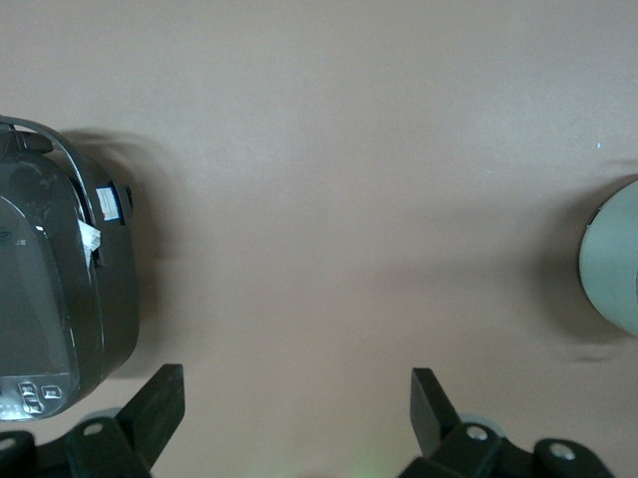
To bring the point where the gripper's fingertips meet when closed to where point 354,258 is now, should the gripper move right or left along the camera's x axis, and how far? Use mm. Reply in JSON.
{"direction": "right", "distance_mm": 61}

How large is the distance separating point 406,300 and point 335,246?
5.63 inches

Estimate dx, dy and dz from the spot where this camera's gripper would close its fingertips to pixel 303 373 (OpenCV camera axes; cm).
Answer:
(-2.1, 15.9, 48.9)

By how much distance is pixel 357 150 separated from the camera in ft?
1.907

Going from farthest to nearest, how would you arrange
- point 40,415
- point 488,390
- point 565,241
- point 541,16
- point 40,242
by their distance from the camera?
1. point 488,390
2. point 565,241
3. point 541,16
4. point 40,415
5. point 40,242

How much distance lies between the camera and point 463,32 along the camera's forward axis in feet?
1.784

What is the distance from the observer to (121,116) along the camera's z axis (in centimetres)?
58.9

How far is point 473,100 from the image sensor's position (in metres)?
0.560

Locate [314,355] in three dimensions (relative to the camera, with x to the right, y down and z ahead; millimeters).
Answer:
(-13, 187, 645)

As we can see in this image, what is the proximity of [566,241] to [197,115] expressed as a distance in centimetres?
59.6

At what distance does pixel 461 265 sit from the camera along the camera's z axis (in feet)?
1.984

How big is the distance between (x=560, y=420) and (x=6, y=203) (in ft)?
2.789

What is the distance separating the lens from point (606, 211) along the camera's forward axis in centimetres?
53.8

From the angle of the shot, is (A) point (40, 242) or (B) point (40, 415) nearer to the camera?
(A) point (40, 242)

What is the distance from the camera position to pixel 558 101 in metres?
0.554

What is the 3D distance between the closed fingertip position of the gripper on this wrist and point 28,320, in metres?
0.434

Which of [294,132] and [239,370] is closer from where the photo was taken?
[294,132]

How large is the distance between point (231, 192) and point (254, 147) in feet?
0.256

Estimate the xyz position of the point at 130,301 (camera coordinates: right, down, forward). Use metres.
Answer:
(-0.287, 0.087, 0.574)

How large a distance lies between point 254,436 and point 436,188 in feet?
1.723

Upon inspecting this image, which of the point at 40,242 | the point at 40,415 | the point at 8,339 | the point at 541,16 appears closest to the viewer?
the point at 40,242

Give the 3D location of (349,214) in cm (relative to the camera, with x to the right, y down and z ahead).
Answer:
(4.2, -4.4, 59.8)

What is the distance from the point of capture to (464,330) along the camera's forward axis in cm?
62.4

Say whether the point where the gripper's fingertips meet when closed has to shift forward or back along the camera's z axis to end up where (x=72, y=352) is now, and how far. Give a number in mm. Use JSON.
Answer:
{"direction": "forward", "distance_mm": 296}

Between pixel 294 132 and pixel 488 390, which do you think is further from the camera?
pixel 488 390

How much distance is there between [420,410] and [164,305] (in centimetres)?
58.4

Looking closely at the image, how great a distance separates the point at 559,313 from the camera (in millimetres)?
611
